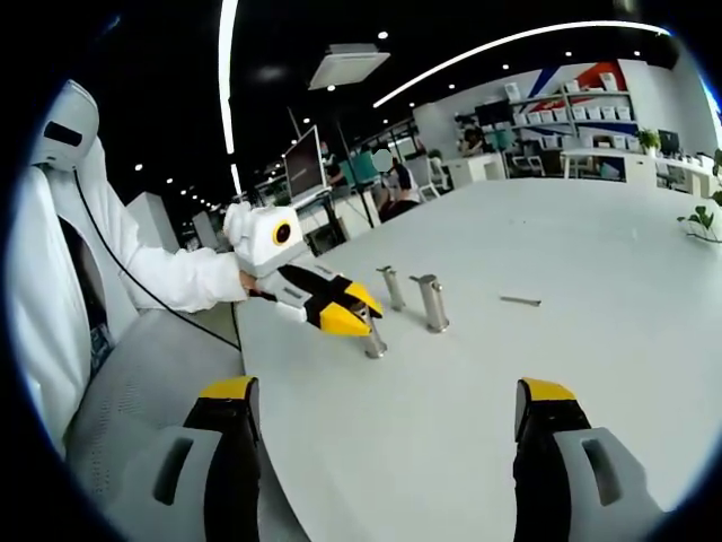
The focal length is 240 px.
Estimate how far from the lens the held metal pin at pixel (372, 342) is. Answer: 24.6cm
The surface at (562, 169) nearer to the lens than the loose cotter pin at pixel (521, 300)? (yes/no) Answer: no
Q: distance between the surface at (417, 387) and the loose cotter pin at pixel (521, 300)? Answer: 16.2cm
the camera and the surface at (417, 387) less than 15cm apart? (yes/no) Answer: no
